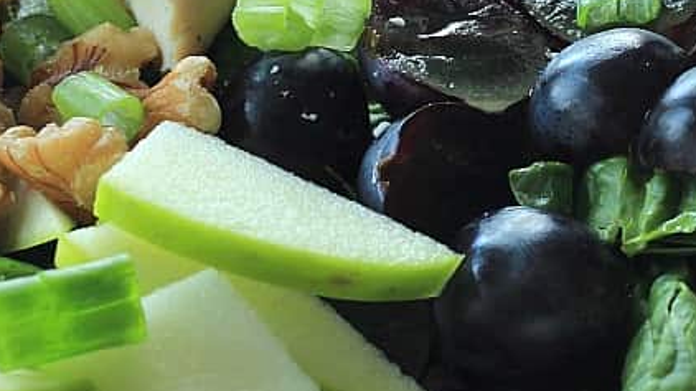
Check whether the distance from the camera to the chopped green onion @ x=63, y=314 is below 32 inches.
Yep
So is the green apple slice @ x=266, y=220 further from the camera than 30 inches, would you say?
Nope
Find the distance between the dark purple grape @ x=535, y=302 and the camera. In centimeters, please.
36.6 centimeters
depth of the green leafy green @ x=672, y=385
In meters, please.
0.358 meters
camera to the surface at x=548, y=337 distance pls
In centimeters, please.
36.6 centimeters
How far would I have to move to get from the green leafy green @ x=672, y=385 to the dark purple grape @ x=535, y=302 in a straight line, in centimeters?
1.8 centimeters
